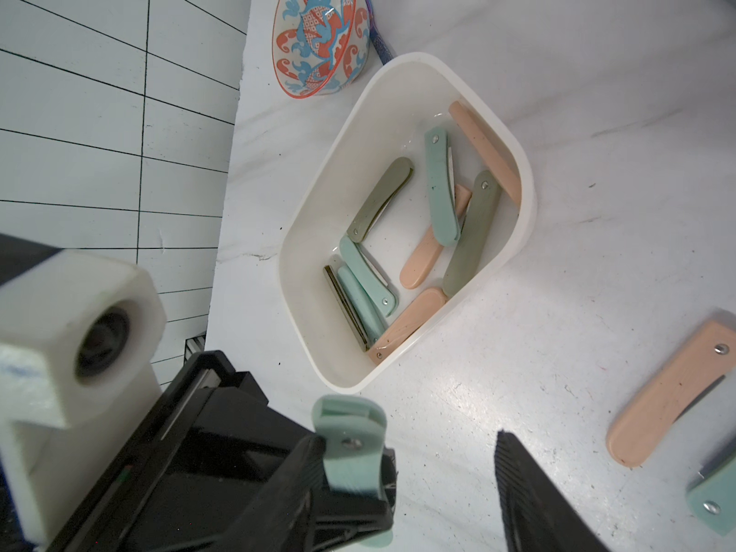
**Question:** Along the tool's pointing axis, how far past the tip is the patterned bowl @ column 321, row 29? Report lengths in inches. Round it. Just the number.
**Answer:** 14

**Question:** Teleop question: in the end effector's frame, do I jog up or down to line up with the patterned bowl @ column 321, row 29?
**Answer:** up

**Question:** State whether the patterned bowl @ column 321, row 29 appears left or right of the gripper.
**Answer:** left

